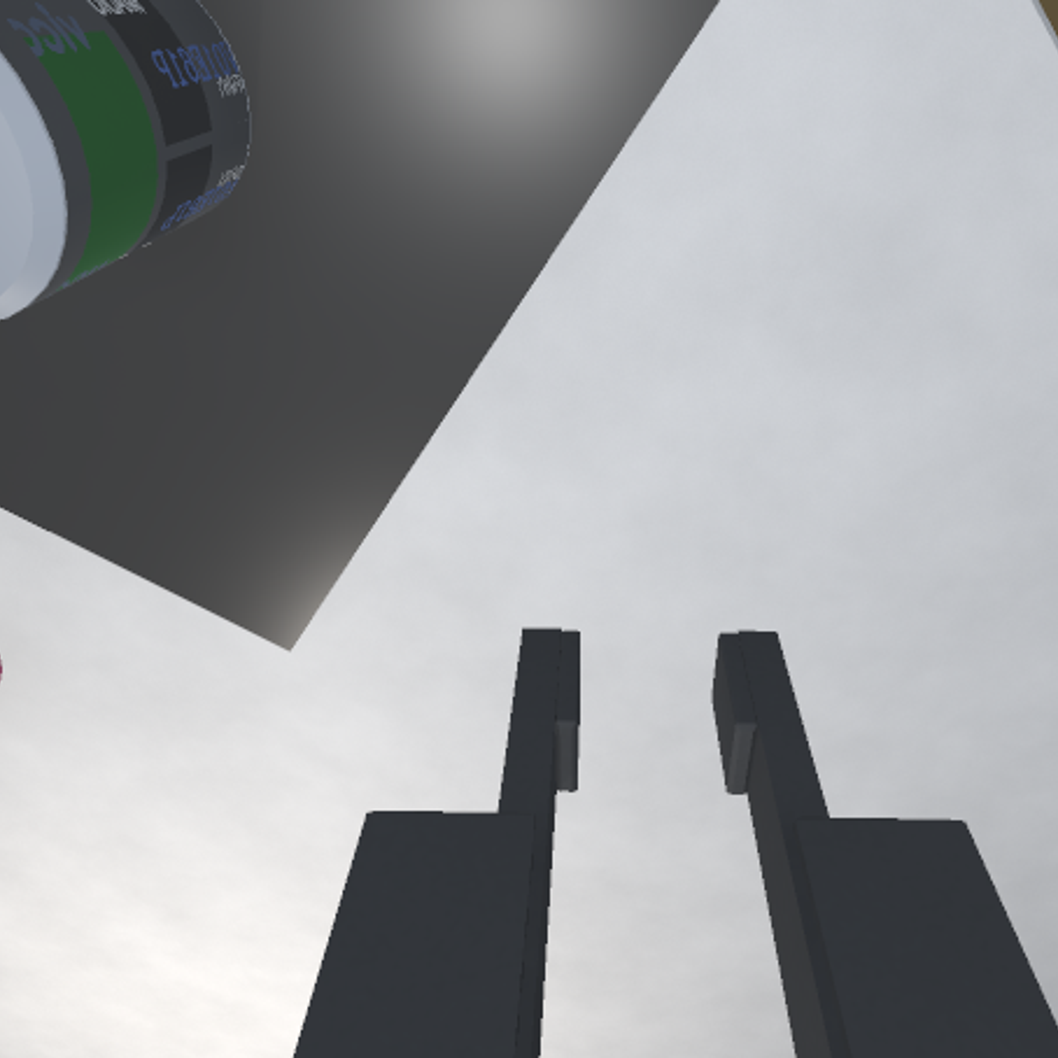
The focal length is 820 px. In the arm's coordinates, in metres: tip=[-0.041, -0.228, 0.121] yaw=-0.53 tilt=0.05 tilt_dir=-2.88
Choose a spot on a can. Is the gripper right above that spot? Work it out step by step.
Can: pixel (26, 145)
Spot straight below the gripper: (641, 227)
Offset right in the picture ≈ -0.124 m
Offset up in the picture ≈ 0.038 m
Picture right, in the arm's axes = (cos(yaw), sin(yaw)) = (cos(-0.53), sin(-0.53)) = (0.863, -0.506)
Picture up, in the arm's axes = (-sin(yaw), cos(yaw)) = (0.506, 0.863)
Move = offset right × picture right + offset up × picture up = -0.124 × (0.863, -0.506) + 0.038 × (0.506, 0.863) = (-0.088, 0.096) m
Target = tip + move = (-0.041, -0.228) + (-0.088, 0.096) = (-0.129, -0.132) m
Distance to move = √((-0.088)² + 0.096²) = 0.130 m
Lined up (within 0.02 m)? 0.130 ≥ 0.02, so no
